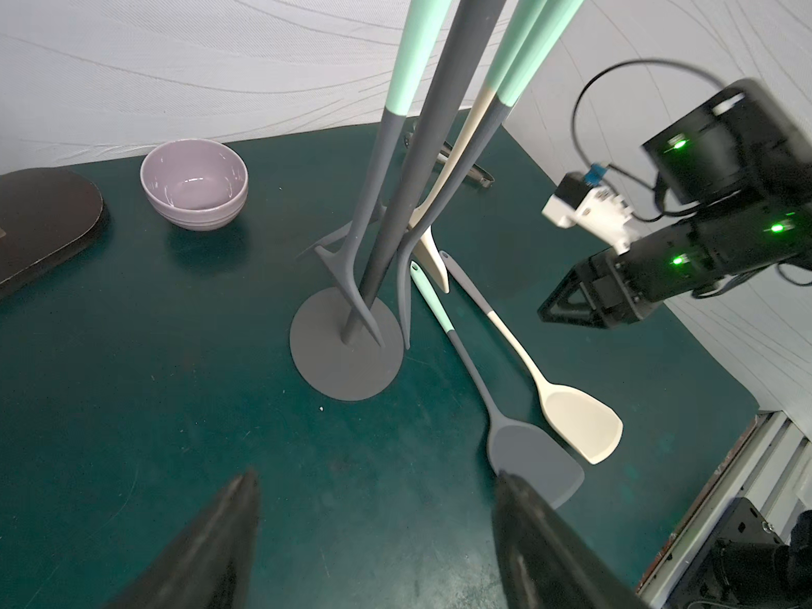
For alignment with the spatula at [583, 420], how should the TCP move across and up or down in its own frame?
Go 25.3 cm to the right and 22.7 cm down.
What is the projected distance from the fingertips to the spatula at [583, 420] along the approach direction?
Approximately 25.3 cm.
